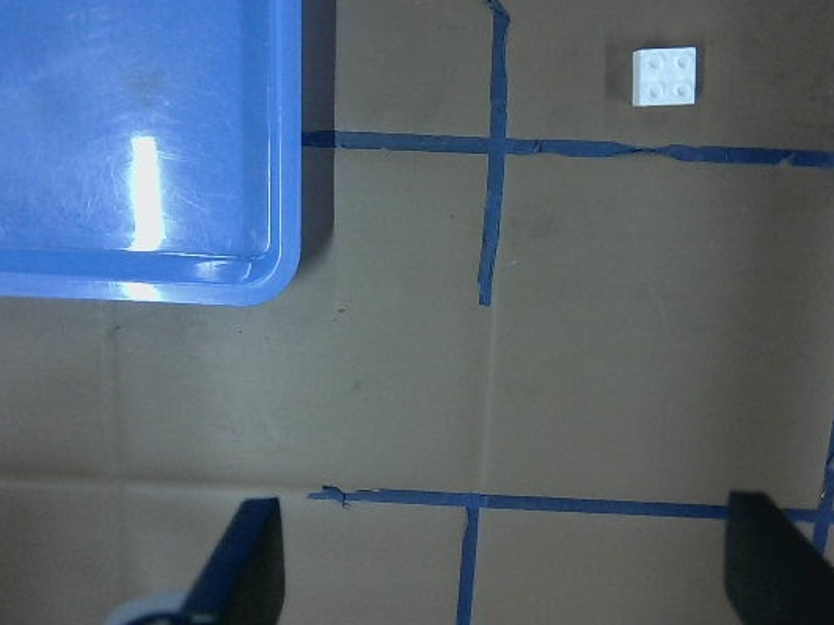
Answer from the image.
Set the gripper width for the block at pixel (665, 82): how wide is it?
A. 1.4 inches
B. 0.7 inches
A. 1.4 inches
